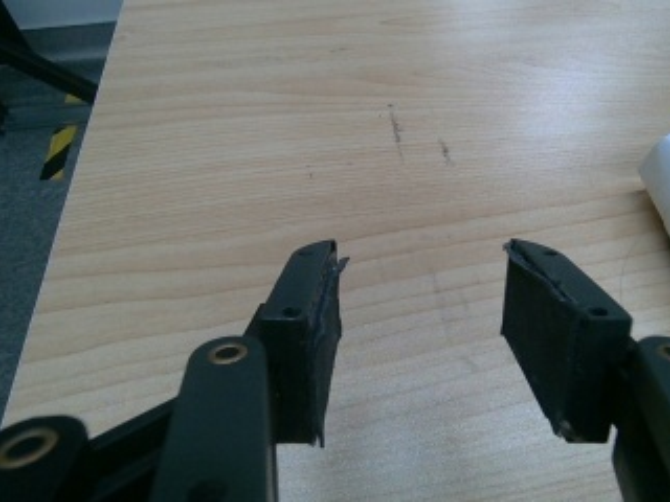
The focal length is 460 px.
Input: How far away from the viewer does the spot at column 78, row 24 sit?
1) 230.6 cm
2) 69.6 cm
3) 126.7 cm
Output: 3)
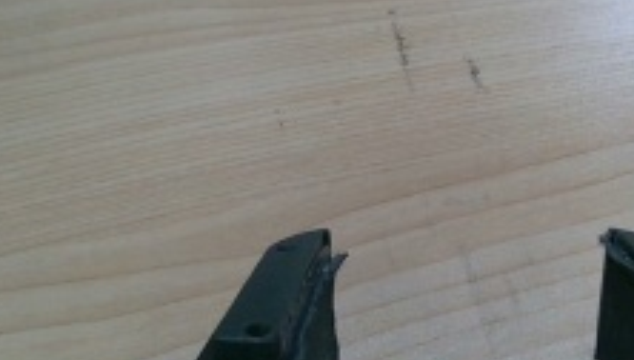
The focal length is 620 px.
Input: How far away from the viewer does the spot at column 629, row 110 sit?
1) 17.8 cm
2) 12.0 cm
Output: 1)
